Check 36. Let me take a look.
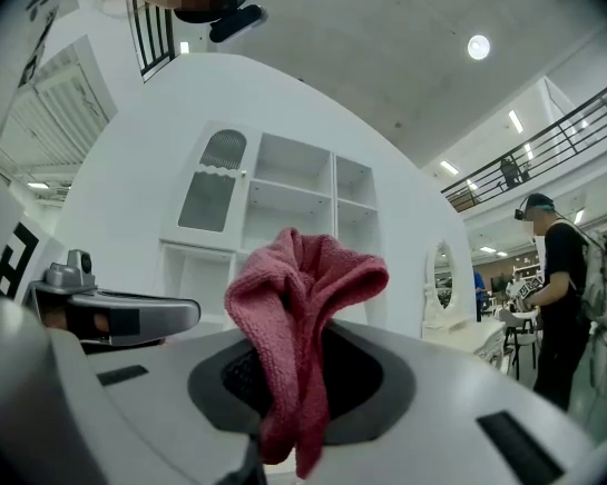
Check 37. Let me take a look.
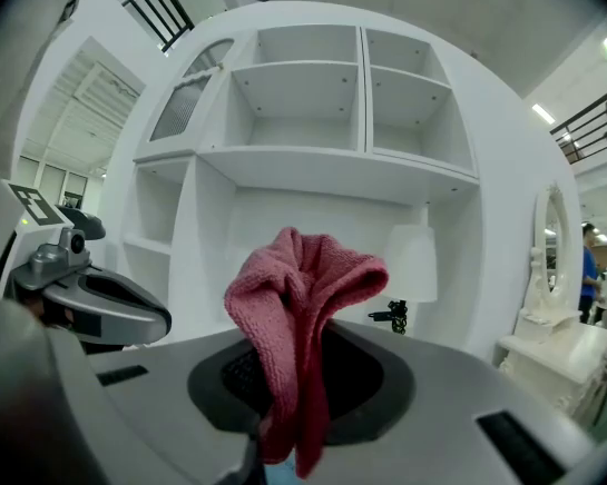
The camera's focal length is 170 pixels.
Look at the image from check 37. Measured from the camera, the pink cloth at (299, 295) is 0.09 m away.
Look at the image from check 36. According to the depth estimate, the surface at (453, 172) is 3.29 m from the camera.
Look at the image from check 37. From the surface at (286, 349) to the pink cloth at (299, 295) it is 0.03 m.
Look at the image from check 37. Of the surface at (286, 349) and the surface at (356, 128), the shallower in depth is the surface at (286, 349).
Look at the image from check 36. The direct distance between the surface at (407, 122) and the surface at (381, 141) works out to 3.37 m.
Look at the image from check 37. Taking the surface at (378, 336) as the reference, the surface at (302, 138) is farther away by 0.45 m.
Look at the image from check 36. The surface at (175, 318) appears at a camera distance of 0.10 m.
